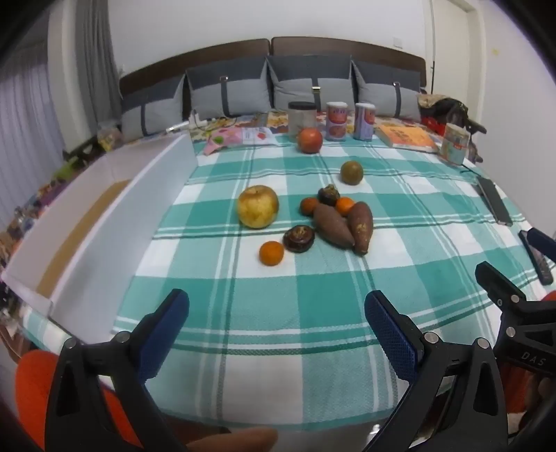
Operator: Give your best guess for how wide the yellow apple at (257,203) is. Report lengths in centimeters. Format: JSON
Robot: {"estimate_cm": 6.2}
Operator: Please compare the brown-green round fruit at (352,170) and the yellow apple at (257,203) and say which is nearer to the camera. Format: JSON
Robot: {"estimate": "yellow apple"}
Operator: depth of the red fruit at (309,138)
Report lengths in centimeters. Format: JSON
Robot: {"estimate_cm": 49.4}
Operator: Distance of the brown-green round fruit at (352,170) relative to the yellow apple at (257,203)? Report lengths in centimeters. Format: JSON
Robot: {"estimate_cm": 21.0}
